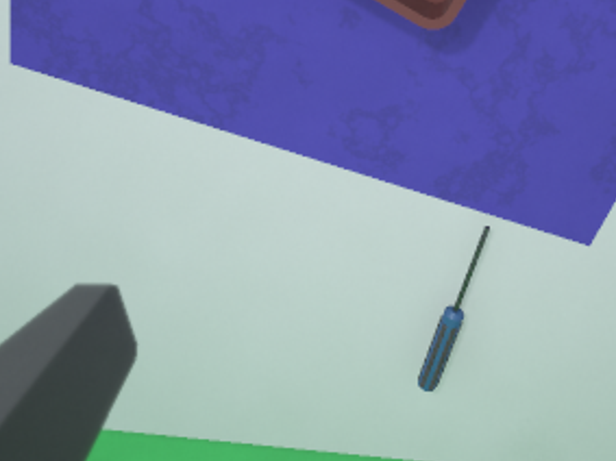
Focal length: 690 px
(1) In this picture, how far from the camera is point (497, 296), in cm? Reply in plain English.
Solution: From the viewpoint of this photo, point (497, 296) is 44.8 cm away.
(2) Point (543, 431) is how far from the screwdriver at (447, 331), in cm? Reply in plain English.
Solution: In the real scene, the screwdriver at (447, 331) and point (543, 431) are separated by 13.7 cm, point to point.
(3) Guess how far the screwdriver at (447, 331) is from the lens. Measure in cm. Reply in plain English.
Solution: Relative to the camera, the screwdriver at (447, 331) sits at a depth of 45.6 cm.
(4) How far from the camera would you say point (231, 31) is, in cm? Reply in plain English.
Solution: The camera's distance to point (231, 31) comes out to 37.9 cm.
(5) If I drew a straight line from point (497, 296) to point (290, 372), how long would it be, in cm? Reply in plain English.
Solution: From point (497, 296) to point (290, 372) it is 16.9 cm.
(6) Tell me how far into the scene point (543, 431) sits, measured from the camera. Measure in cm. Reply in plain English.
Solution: The distance from the camera to point (543, 431) is 51.6 cm.
